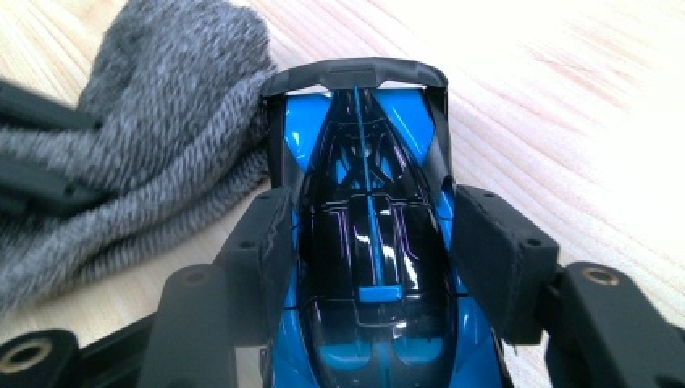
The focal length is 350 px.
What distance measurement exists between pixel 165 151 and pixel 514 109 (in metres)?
0.151

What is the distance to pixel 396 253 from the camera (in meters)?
0.084

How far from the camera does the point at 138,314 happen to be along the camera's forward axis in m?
0.124

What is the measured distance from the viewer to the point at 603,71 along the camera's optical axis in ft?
0.571

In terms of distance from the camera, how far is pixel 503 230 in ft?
0.233

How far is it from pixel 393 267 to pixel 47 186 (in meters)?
0.110

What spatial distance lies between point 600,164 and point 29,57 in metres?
0.288

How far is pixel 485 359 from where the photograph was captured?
8.0 centimetres

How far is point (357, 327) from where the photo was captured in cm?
8.1

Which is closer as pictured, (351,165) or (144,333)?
(144,333)

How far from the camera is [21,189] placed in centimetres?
10.7

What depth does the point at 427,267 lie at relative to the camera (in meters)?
0.084

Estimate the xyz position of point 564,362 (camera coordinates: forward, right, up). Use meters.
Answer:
(0.062, 0.040, -0.030)

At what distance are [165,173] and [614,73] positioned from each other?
211mm

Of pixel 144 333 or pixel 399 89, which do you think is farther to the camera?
pixel 399 89

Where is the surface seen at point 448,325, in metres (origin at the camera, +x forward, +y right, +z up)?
(0.083, 0.025, -0.031)

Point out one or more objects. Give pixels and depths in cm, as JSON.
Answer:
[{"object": "sock", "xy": [152, 138], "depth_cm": 12.0}]

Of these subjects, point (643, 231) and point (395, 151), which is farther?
point (643, 231)
